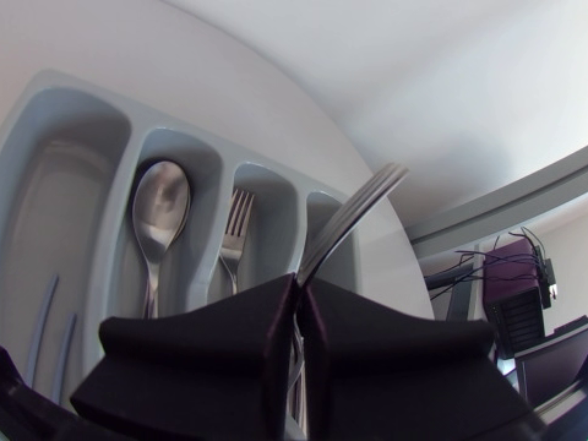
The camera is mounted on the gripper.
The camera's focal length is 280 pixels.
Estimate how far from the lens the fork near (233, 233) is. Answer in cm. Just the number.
21.8
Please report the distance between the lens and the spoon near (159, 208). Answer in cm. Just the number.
17.4
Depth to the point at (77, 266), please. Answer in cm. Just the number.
13.9
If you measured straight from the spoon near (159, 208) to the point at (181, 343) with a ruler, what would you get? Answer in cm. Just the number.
15.4
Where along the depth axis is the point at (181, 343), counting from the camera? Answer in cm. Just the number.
4.0
